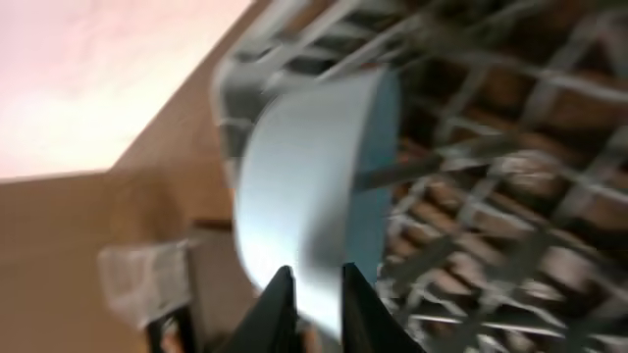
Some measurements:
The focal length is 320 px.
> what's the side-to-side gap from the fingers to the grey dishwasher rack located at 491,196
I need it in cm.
right by 10.6
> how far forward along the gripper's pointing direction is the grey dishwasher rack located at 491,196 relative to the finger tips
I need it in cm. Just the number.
9.4
